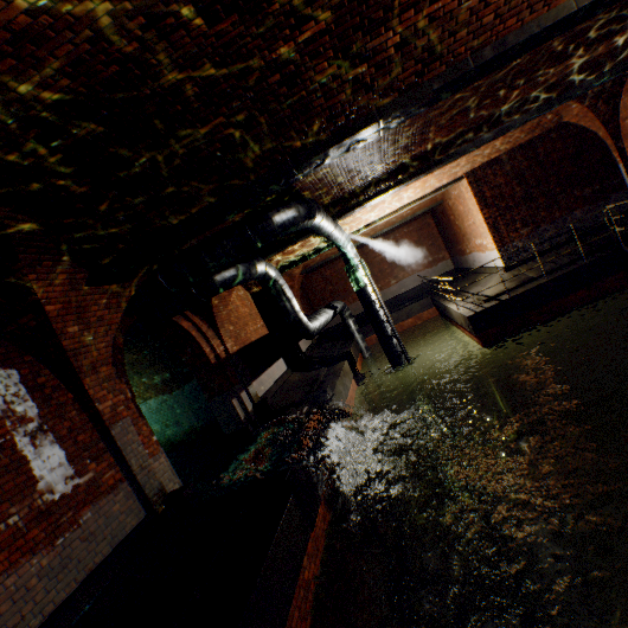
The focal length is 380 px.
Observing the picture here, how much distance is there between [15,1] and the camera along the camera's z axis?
87.0 inches

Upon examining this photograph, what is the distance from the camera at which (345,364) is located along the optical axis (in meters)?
14.5

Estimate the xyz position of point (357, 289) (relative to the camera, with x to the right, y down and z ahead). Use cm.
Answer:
(175, -92, 1482)

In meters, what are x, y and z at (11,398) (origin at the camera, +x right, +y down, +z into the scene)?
(-3.99, 1.14, 5.28)

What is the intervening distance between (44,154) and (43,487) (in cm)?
413

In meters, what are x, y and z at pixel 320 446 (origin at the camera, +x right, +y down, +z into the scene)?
(0.19, 3.13, 8.82)

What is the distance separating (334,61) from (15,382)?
5718mm

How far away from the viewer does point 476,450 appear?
1354 cm

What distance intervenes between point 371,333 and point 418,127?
16149mm

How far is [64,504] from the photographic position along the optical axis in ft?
17.1

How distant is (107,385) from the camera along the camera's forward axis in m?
6.46

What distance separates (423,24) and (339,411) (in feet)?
29.0

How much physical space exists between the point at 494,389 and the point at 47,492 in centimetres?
1348

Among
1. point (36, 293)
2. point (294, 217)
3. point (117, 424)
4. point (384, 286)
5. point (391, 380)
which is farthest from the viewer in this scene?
point (384, 286)

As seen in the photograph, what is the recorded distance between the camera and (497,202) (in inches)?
541

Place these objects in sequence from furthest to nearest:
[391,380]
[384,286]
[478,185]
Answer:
1. [384,286]
2. [391,380]
3. [478,185]

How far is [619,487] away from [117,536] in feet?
37.8

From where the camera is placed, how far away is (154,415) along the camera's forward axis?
38.5ft

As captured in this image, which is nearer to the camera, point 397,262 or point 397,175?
point 397,175

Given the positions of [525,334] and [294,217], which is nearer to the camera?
[294,217]

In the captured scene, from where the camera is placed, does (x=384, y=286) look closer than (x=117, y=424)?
No

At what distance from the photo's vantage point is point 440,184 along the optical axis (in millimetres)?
13931

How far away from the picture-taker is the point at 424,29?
157 inches
